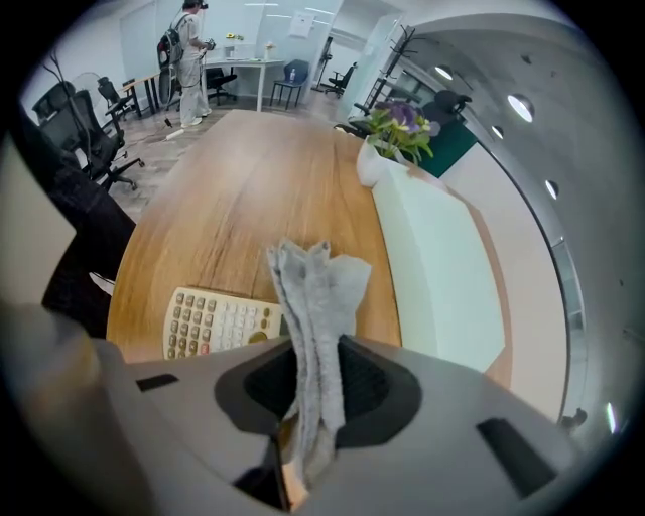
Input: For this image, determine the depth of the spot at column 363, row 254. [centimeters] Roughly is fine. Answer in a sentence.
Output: The estimated depth of the spot at column 363, row 254 from the camera is 20 centimeters.
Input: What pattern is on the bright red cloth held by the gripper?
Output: The cloth held by the gripper is grey, not bright red.
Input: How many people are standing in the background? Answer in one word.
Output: One
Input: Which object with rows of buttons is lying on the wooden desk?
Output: A cream-coloured calculator is lying on the wooden desk.
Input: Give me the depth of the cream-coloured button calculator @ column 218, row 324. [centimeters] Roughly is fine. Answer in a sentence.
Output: By my estimate, the cream-coloured button calculator @ column 218, row 324 is 11 centimeters from the camera.
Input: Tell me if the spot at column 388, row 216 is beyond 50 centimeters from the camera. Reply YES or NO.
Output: NO
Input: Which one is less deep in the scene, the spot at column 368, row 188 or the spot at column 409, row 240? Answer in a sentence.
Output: Checking the spot at column 368, row 188 against the spot at column 409, row 240, the one with less depth is the spot at column 409, row 240.
